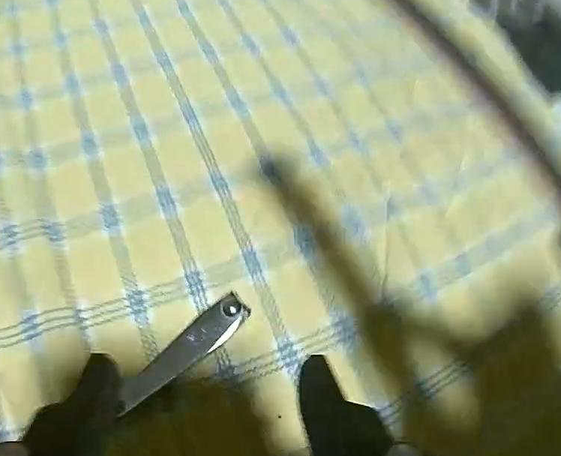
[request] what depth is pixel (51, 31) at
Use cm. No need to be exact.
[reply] 26
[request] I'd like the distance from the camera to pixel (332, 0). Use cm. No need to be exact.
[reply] 32
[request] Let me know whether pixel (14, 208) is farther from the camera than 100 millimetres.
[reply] Yes
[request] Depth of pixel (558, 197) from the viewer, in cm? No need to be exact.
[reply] 29
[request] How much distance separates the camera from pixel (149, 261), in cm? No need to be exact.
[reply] 21
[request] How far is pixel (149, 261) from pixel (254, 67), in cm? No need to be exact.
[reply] 14
